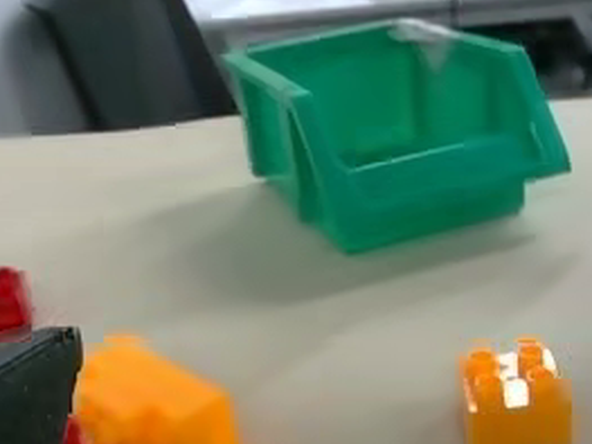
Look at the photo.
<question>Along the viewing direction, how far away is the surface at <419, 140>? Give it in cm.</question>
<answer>56.1cm.</answer>
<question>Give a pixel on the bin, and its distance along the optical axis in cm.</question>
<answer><388, 138>, 57.3cm</answer>
